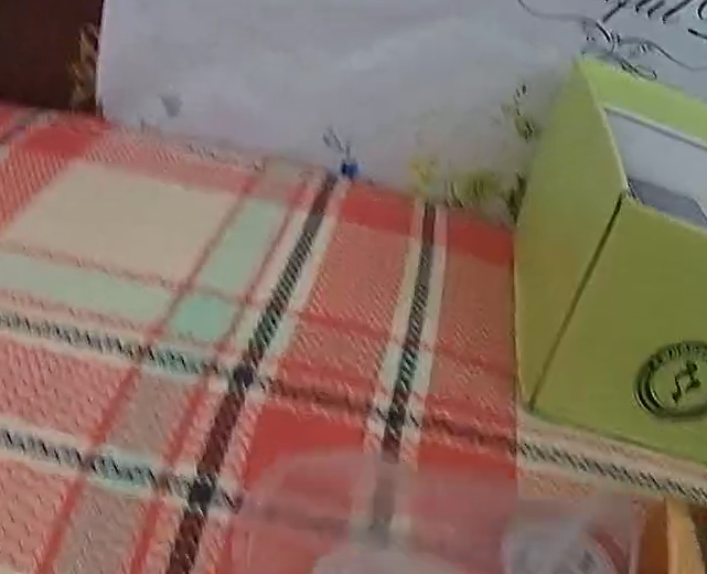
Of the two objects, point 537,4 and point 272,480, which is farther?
point 537,4

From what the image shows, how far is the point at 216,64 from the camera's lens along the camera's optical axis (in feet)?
1.306

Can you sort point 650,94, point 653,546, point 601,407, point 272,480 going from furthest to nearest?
point 650,94 > point 601,407 > point 272,480 > point 653,546

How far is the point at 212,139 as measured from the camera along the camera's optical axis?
1.374 feet

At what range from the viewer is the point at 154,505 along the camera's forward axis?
0.211 metres

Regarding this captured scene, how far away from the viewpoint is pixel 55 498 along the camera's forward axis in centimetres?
20.5

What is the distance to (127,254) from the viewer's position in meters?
0.305

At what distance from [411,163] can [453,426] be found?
187mm

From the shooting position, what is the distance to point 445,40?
38.1cm

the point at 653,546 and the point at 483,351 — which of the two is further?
the point at 483,351

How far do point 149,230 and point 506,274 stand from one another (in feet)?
0.505

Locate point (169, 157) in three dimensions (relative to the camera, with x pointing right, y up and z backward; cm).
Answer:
(-8.7, 6.3, -38.2)

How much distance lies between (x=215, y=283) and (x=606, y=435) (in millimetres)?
151

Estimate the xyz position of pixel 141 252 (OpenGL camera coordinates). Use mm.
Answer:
(-80, 15, -307)

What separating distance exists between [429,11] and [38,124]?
0.197 meters

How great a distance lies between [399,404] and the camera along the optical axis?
26.7 centimetres

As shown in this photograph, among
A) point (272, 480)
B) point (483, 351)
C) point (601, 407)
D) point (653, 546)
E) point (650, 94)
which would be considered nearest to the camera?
point (653, 546)

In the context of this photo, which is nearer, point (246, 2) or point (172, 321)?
point (172, 321)

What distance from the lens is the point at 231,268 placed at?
311 mm

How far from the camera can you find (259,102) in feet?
1.334

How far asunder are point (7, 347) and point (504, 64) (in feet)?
0.849

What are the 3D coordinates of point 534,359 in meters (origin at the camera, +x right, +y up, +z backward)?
(0.064, -0.025, -0.285)

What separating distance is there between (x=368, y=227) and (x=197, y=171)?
84 millimetres
